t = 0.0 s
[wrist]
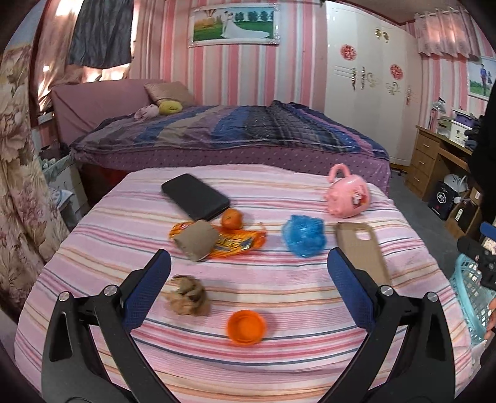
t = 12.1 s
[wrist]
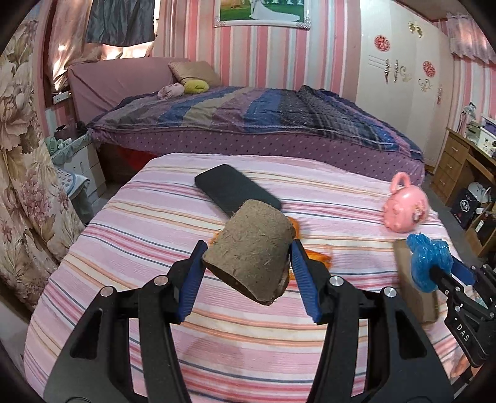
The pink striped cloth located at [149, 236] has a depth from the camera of 24.3 cm.
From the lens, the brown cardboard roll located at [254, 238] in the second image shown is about 10.7 cm away.
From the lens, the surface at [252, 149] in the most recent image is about 82.5 cm away.
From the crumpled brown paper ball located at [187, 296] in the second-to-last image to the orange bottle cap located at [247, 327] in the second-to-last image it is 6.8 cm.
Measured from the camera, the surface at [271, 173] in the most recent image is 36.2 cm away.
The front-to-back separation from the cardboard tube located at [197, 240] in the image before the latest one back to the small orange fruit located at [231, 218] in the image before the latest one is 5.0 cm.
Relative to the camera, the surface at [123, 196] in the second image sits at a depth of 31.2 cm.
